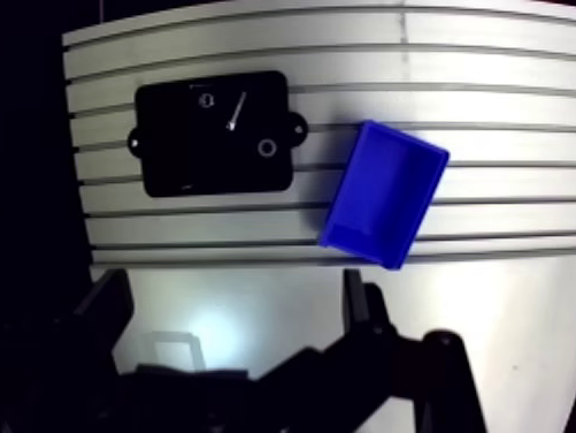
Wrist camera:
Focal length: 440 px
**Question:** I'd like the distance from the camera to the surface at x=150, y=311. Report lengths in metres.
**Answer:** 0.629 m

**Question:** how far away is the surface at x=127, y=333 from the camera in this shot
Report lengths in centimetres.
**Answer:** 65.0 cm

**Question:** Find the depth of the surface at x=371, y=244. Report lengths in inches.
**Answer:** 22.1 in

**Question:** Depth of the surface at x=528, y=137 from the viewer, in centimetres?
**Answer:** 51.4 cm

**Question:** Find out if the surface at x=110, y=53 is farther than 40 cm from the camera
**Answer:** yep

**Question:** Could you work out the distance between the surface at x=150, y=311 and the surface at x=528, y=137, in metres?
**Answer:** 0.590 m

